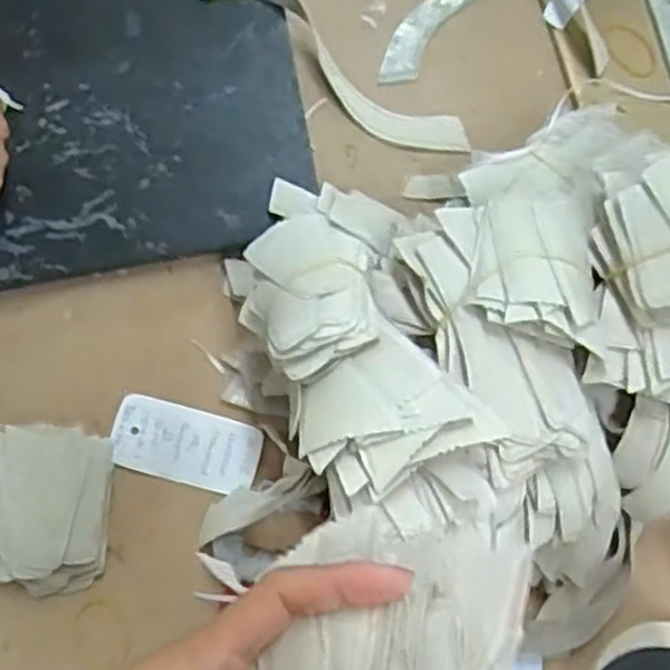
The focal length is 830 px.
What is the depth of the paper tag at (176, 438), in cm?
58.4
